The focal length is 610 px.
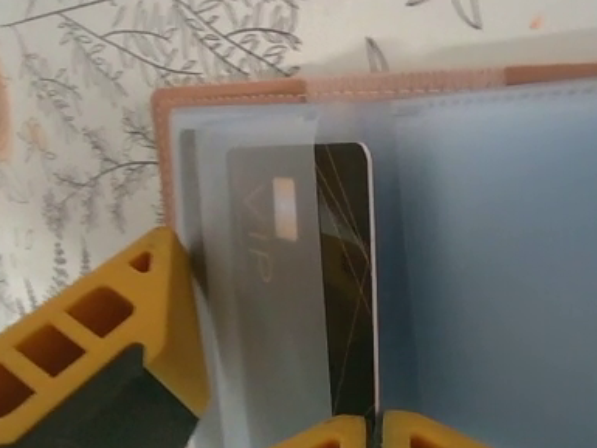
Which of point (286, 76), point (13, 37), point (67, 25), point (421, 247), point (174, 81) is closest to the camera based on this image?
point (421, 247)

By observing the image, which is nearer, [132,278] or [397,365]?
[397,365]

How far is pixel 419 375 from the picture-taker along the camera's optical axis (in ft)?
0.36

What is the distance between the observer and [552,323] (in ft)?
0.28

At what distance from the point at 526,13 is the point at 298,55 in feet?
0.16

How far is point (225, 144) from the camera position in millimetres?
131

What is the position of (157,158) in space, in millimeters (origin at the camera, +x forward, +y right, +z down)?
(169, -37, -17)

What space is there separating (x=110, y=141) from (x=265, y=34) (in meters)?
0.08

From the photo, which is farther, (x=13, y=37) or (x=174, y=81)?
(x=13, y=37)

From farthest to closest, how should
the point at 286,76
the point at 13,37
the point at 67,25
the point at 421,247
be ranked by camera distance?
the point at 13,37
the point at 67,25
the point at 286,76
the point at 421,247

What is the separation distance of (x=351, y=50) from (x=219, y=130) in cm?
3.6

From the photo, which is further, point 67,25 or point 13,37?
point 13,37

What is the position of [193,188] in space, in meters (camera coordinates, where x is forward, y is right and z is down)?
(0.145, -0.024, -0.008)

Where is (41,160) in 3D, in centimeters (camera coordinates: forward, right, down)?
(23.0, -9.1, -2.3)

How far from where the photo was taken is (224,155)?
0.434 ft

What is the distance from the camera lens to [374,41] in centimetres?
10.7

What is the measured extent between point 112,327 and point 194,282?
2.6 centimetres

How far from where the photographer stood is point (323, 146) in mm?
105

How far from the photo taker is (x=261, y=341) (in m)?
0.13

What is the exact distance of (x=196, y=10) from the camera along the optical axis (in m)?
0.14

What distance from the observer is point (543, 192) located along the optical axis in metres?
0.09

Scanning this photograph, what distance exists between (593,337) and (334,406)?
1.95 inches
